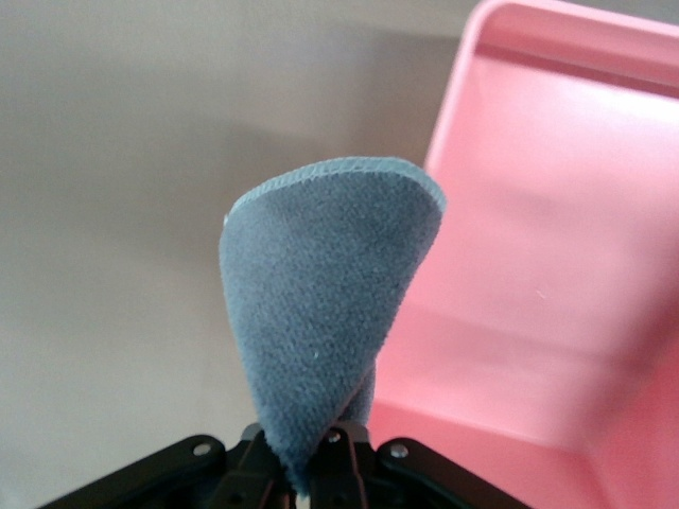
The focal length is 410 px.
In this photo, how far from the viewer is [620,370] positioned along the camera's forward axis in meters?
0.33

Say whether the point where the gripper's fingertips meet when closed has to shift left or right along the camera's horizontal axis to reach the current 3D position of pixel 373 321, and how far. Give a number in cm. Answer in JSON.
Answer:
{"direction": "right", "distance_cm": 2.1}

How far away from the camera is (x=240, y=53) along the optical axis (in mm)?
272

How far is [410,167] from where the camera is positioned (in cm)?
16.0

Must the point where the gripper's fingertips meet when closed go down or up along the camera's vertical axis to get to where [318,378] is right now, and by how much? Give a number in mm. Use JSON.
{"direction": "up", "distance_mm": 24}

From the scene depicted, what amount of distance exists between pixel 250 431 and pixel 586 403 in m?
0.33

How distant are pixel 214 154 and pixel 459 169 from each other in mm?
177

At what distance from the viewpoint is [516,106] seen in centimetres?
26.1

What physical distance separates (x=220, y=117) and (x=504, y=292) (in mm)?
248

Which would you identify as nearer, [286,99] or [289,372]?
[289,372]

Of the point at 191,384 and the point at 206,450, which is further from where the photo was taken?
the point at 191,384

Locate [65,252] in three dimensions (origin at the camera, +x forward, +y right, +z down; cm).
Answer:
(35.9, -24.4, -0.3)

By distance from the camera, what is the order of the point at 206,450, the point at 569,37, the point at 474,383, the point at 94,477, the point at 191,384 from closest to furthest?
1. the point at 206,450
2. the point at 569,37
3. the point at 474,383
4. the point at 191,384
5. the point at 94,477

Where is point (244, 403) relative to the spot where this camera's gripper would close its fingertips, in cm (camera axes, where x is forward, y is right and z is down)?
(24.1, -8.6, 8.6)

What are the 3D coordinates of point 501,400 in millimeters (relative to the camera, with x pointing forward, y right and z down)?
(358, 140, 127)

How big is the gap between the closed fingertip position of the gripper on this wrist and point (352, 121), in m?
0.19

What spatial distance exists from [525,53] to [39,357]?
0.51 metres

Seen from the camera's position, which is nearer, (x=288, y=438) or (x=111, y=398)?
(x=288, y=438)

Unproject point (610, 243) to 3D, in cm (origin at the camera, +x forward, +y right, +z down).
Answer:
(28.9, 19.1, -0.9)

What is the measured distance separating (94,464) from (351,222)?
515 millimetres

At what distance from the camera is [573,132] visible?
0.26 metres

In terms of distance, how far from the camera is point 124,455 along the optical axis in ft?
1.53

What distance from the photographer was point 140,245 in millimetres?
345

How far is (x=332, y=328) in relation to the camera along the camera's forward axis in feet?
0.41

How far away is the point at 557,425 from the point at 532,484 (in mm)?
58

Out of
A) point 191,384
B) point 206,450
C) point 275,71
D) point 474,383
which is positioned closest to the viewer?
point 206,450

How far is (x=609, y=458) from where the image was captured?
345 millimetres
